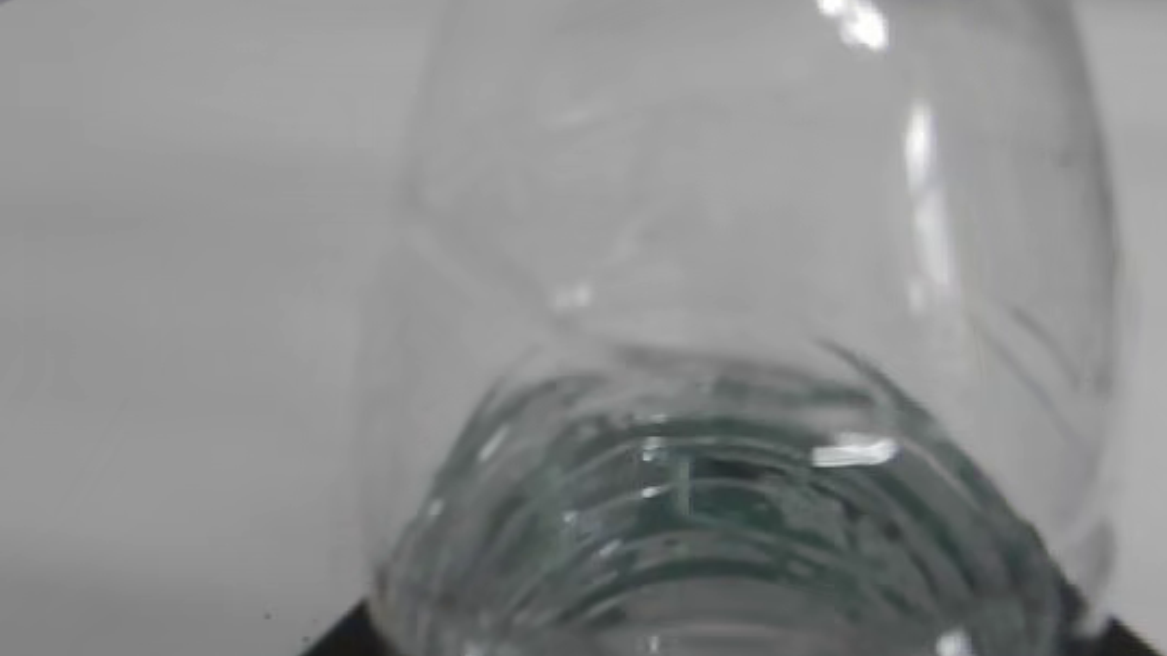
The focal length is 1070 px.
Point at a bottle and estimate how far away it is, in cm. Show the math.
Pixel: (739, 366)
Opposite edges: (379, 341), (1115, 341)
Size in pixels = 1115 - 379 = 736 px
True size ~ 20.2 cm
Distance = focal length * true size / size in pixels = 1070 * 20.2 / 736 = 29.4 cm
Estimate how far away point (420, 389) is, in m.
0.27
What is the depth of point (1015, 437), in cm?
26.5
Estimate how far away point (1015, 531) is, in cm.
23.7
